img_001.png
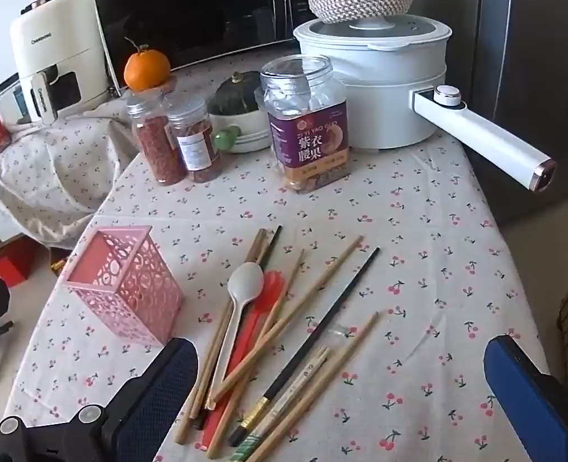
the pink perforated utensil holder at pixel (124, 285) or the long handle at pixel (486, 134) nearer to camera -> The pink perforated utensil holder.
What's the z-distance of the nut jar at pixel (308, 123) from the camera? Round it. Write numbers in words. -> Fifteen inches.
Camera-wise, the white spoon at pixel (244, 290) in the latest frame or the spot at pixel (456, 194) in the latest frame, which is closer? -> The white spoon at pixel (244, 290) in the latest frame.
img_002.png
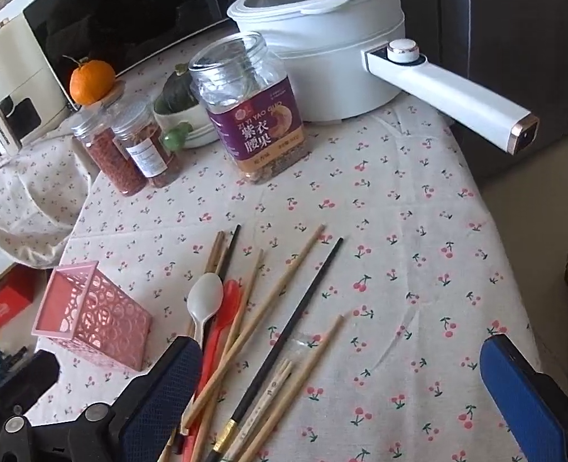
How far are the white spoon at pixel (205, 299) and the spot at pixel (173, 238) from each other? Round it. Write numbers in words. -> Five inches.
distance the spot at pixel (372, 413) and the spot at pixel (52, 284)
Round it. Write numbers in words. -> Thirteen inches.
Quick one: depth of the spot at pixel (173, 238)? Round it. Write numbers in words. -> Sixteen inches.
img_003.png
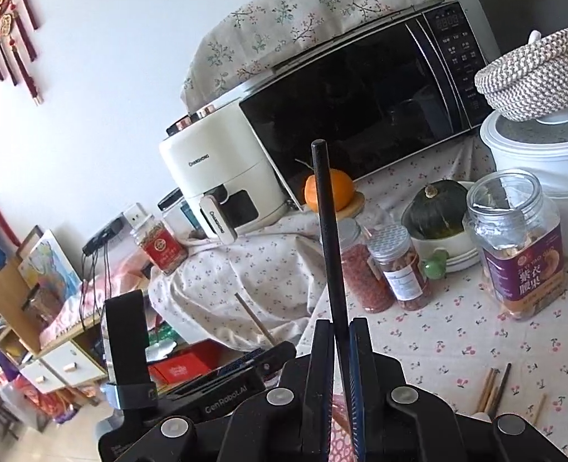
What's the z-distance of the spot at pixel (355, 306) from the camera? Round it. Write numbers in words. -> Twenty-one inches.
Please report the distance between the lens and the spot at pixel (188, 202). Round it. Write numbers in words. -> Thirty-two inches.
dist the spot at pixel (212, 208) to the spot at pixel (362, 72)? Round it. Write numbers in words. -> Fifteen inches.
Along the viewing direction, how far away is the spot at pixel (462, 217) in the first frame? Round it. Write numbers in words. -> Fifteen inches.
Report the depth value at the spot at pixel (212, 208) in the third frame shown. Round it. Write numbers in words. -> Twenty-eight inches.
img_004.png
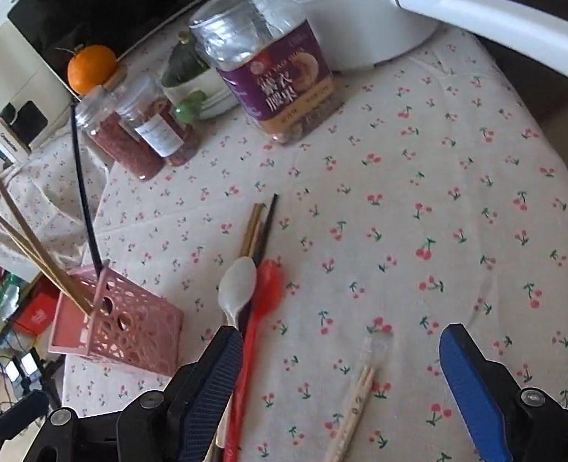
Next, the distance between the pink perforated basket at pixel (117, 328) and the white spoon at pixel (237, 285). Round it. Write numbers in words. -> Four inches.
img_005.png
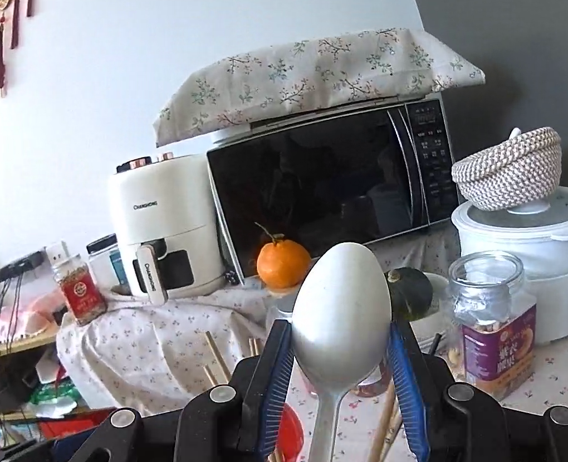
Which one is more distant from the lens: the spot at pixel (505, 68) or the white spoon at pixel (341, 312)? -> The spot at pixel (505, 68).
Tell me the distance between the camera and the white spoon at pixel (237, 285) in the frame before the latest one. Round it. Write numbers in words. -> Eleven inches.
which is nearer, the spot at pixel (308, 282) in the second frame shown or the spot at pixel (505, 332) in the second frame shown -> The spot at pixel (505, 332) in the second frame shown.
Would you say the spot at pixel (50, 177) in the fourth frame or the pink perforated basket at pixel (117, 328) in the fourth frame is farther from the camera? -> The spot at pixel (50, 177) in the fourth frame.
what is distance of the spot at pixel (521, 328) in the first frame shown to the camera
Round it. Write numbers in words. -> Ten inches.
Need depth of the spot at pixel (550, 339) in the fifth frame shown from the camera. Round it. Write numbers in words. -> Thirteen inches.
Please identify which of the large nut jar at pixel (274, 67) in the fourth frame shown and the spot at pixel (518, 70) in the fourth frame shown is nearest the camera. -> The large nut jar at pixel (274, 67) in the fourth frame shown.
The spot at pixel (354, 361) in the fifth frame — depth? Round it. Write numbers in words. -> Four inches.
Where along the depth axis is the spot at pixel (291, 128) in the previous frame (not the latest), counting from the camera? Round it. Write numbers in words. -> Thirteen inches.
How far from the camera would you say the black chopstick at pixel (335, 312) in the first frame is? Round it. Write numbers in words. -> Twelve inches.
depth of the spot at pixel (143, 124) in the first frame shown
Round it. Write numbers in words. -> Eighteen inches.
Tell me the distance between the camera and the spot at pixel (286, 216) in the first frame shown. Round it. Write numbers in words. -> Seventeen inches.
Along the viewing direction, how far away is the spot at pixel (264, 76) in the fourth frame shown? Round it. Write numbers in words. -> Eleven inches.
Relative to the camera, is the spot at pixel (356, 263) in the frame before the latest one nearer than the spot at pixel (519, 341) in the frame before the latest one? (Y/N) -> N.
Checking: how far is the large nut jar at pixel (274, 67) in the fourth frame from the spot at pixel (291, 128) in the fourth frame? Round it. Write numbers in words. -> Three inches.
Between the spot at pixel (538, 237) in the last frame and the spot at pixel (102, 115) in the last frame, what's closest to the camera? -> The spot at pixel (538, 237) in the last frame.
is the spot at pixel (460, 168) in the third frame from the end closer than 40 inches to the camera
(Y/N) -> Y.
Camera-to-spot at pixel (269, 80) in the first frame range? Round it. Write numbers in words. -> Fifteen inches.
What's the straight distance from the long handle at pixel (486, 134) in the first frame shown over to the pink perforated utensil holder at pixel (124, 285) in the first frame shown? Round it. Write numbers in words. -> Fifteen inches.
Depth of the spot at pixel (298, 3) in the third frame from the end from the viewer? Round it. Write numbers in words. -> Nineteen inches.
